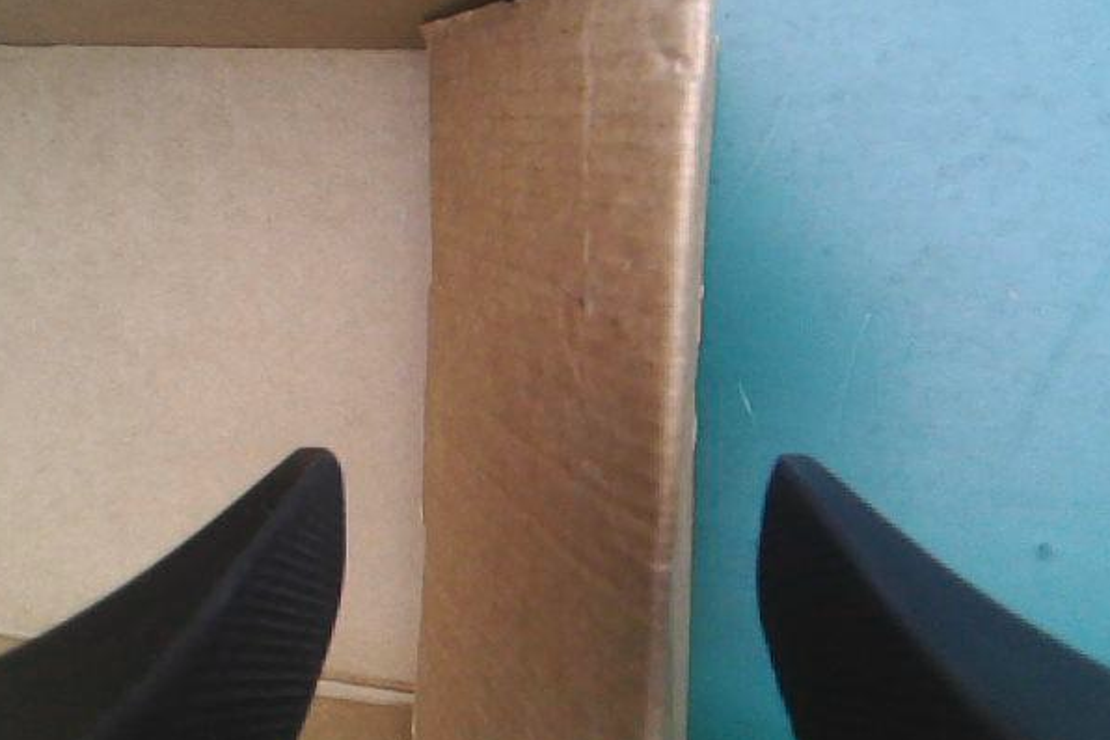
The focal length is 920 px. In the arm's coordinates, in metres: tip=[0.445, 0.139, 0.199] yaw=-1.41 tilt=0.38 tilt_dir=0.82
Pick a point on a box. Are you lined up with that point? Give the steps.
Box: pixel (323, 168)
Spot straight below the gripper: (651, 378)
Error right in the picture ≈ -0.084 m
Error up in the picture ≈ 0.050 m
Picture right, in the arm's axes = (cos(yaw), sin(yaw)) = (cos(-1.41), sin(-1.41)) = (0.160, -0.987)
Picture up, in the arm's axes = (-sin(yaw), cos(yaw)) = (0.987, 0.160)
Move = error right * picture right + error up * picture up = -0.084 * (0.160, -0.987) + 0.050 * (0.987, 0.160) = (0.036, 0.091) m
Target = tip + move = (0.445, 0.139) + (0.036, 0.091) = (0.481, 0.230) m
Distance to move = sqrt(0.036^2 + 0.091^2) = 0.098 m
Lined up (within 0.02 m)? 0.098 >= 0.02, so no
